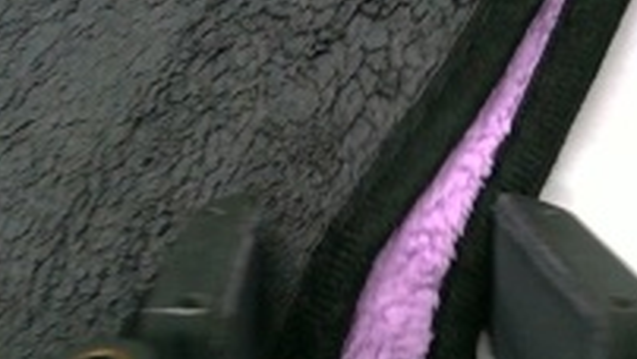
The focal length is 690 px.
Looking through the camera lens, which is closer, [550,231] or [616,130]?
[550,231]

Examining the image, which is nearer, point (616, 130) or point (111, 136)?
point (616, 130)

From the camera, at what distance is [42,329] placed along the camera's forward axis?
0.389ft

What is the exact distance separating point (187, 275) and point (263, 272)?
0.062 feet

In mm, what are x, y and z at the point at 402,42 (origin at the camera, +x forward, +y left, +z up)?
(114, -14, 22)

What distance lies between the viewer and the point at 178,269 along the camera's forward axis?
3.23 inches

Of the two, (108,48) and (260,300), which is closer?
(260,300)

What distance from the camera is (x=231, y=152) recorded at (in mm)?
120

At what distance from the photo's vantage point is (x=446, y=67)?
0.106 m

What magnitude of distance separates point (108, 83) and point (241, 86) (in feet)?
0.109

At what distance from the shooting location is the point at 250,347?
0.087 m

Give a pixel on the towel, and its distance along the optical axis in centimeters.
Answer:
[127, 33], 14.8 centimeters

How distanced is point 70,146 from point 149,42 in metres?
0.027

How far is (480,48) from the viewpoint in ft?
0.346

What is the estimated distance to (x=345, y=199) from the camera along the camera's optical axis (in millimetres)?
103

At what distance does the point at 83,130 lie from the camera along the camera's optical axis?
0.453 ft

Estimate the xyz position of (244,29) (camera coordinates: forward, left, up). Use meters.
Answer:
(0.133, 0.014, 0.029)

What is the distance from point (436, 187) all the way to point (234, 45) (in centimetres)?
5.4
